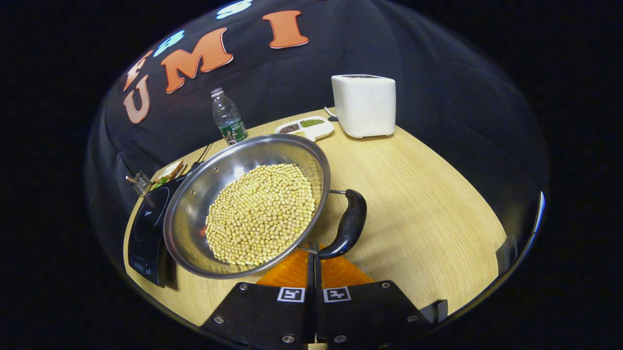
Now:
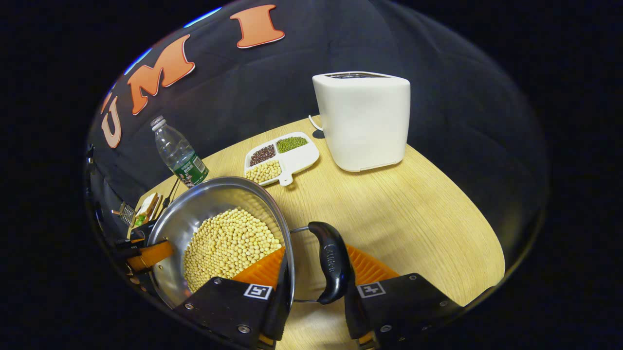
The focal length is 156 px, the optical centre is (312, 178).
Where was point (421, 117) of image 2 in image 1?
[419, 116]
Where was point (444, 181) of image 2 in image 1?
[425, 148]
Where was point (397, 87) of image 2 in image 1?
[389, 84]
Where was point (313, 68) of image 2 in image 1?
[329, 70]
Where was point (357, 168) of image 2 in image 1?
[361, 135]
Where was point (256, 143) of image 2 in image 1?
[282, 123]
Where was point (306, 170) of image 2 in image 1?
[324, 137]
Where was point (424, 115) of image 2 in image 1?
[422, 114]
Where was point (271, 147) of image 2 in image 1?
[296, 124]
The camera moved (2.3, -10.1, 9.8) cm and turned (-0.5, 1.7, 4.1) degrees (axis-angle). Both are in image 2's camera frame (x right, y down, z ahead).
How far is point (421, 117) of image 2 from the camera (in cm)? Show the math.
Same point in image 1: (419, 116)
Lens distortion: too large to triangulate
Depth ≈ 52.2 cm
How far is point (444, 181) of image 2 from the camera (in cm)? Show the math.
Same point in image 1: (425, 148)
Lens distortion: too large to triangulate
Depth ≈ 18.8 cm
